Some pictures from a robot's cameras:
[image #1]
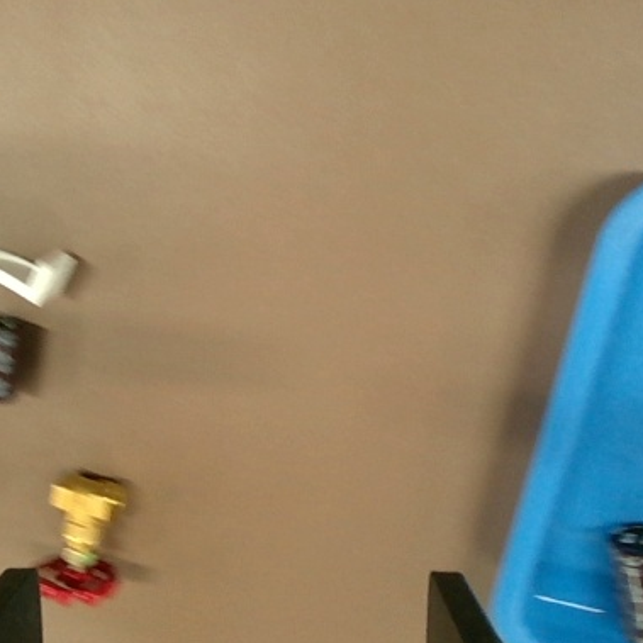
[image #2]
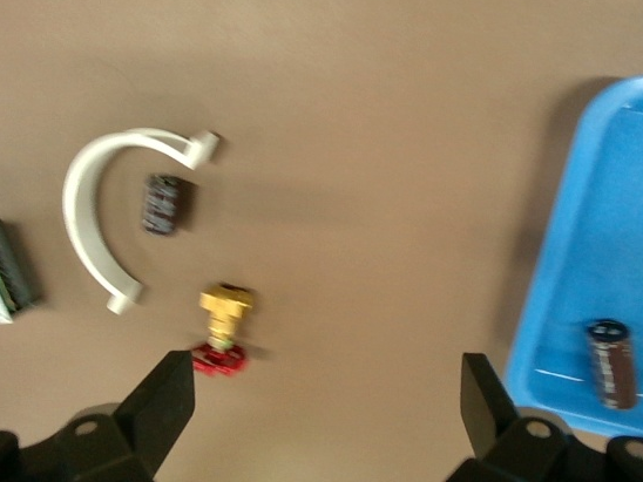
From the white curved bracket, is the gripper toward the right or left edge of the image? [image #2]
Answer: right
